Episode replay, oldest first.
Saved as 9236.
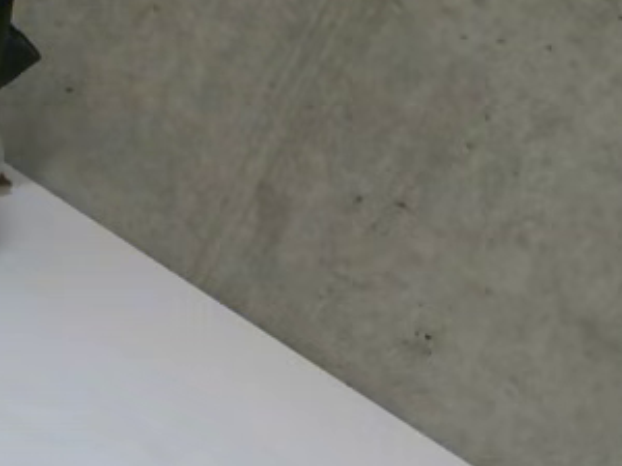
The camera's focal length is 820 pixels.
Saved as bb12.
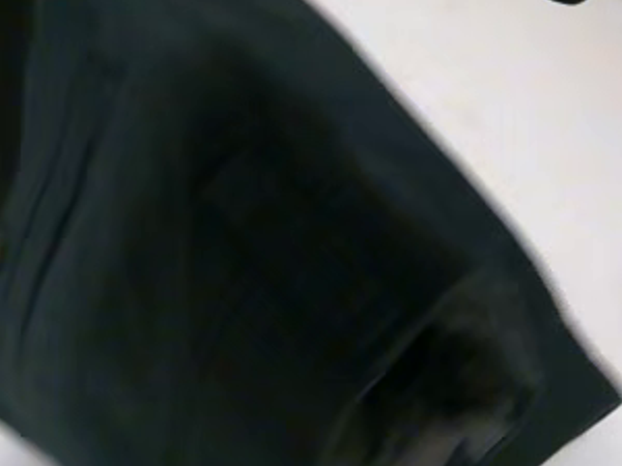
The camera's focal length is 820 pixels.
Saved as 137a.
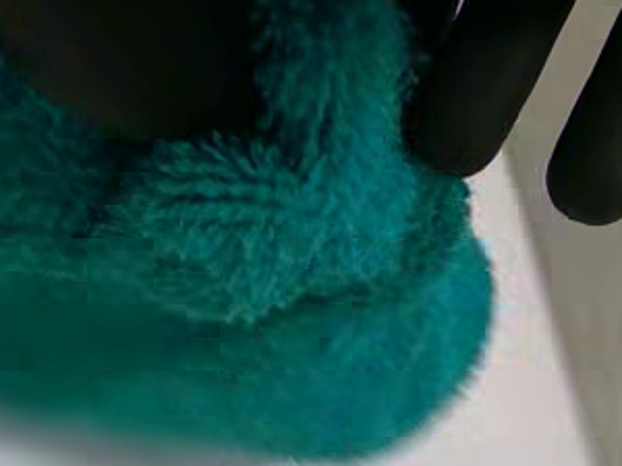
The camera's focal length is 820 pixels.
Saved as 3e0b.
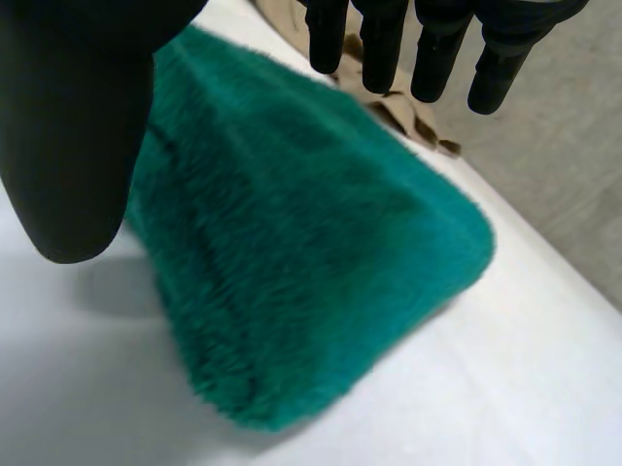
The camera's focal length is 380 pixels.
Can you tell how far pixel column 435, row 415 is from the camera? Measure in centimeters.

The depth is 16.2 centimeters.

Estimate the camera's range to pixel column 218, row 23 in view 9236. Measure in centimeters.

Maybe 74.9 centimeters.

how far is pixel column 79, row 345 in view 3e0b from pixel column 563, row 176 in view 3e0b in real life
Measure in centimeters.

They're about 73.7 centimeters apart.

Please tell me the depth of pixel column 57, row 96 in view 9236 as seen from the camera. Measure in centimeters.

Looks like 81.5 centimeters.

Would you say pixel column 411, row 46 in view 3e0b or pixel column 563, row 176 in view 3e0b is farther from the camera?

Pixel column 411, row 46 in view 3e0b lies farther out.

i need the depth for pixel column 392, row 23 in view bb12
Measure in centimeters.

51.4 centimeters or so.

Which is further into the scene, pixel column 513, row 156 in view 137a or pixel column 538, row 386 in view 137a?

Pixel column 513, row 156 in view 137a.

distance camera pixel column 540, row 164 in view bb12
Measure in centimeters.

48.9 centimeters.

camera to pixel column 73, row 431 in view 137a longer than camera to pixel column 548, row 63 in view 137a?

No.

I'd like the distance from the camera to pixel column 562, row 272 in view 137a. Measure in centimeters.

67.2 centimeters, roughly.

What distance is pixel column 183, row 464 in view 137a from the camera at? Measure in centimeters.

Estimated at 25.2 centimeters.

